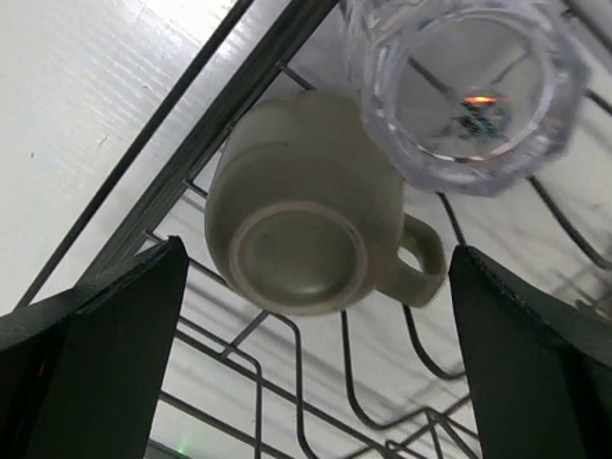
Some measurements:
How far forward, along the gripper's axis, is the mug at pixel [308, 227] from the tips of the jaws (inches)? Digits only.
0.3

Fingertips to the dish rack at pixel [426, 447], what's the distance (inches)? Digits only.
8.9

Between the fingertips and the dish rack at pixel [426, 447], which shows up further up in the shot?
the fingertips

